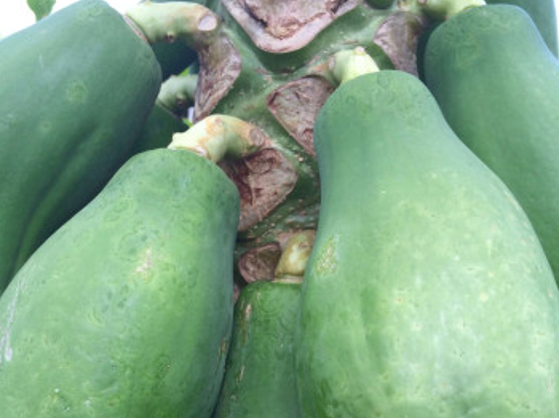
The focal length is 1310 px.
Prompt: What's the span of the fruit stem at (174, 23) along its longest direction (inches)? Tell me briefly.
Response: 2.2in.

Prompt: The fruit stem at (174, 23) — depth (inches)? Answer in a sentence.
Response: That's 31.0in.

